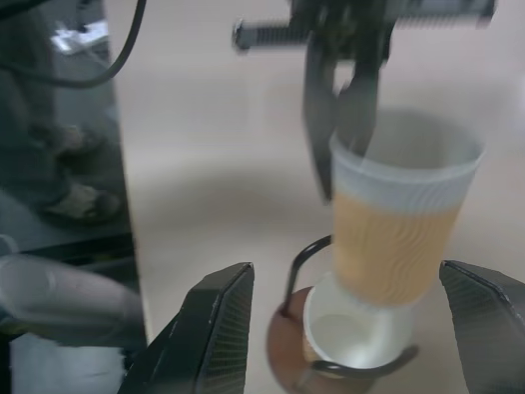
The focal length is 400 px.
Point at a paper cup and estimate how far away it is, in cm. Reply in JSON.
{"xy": [398, 197], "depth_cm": 16.5}
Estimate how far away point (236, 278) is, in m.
0.088
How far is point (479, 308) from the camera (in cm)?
8.1
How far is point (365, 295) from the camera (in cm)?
21.7
